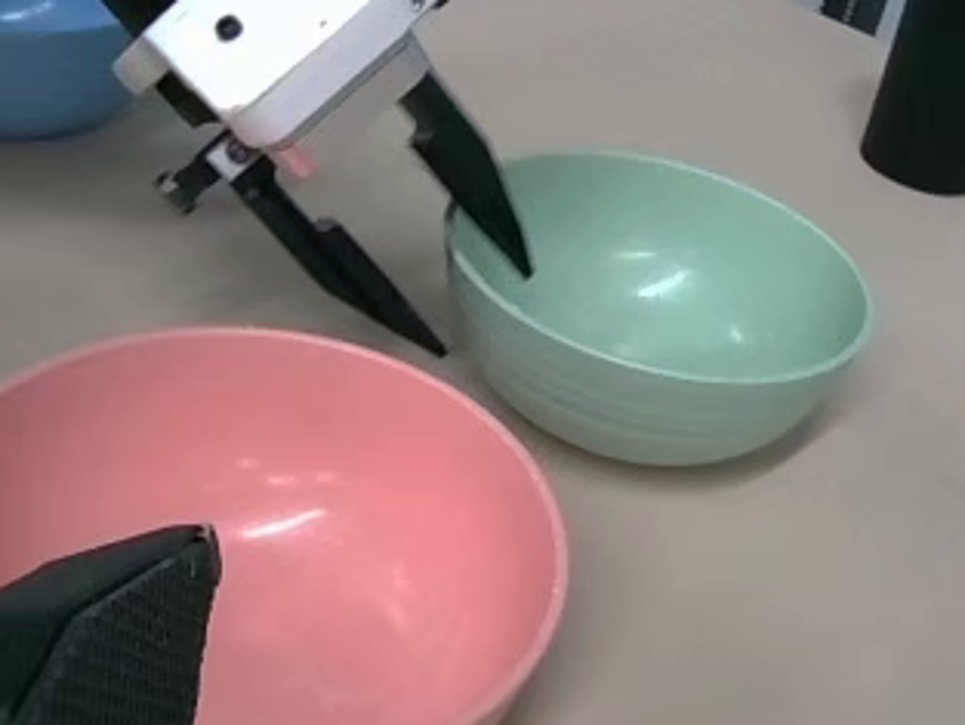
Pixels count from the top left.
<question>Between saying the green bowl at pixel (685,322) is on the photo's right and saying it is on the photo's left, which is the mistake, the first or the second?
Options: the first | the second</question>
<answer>the second</answer>
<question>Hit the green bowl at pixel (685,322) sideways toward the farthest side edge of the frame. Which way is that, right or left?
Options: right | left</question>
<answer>left</answer>
